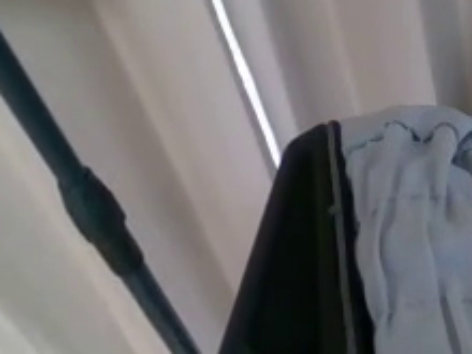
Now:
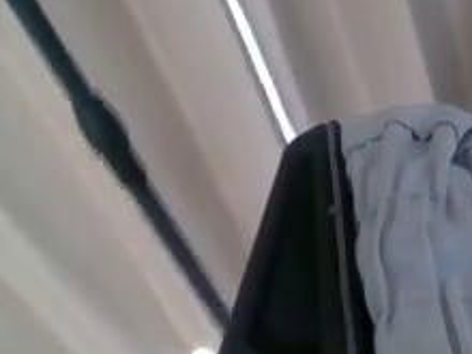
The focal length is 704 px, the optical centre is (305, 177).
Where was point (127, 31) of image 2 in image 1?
[110, 67]
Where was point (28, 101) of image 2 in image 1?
out of view
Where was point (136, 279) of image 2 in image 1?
[109, 330]
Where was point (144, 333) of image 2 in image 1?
out of view
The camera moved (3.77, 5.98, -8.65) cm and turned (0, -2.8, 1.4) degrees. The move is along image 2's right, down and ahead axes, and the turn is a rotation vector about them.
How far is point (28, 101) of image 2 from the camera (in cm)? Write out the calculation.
In image 1: out of view, so can't triangulate
Depth: about 79.1 cm
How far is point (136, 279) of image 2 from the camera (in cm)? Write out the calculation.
In image 1: (109, 330)
Lens distortion: small
With the camera's turn undone = (109, 330) rotated by (0, 2.8, -1.4) degrees = (149, 332)
Disparity in y = 332 - 279 = 53 px
Pixels from centre = 332 - 177 = 155 px
Depth = (focal length * move down - pixels from centre * move ahead) / disparity = (704 * 5.98 - 155 * (-8.65)) / 53 = (4209.92 - (-1340.75)) / 53 = 5550.67 / 53 = 104.7 cm
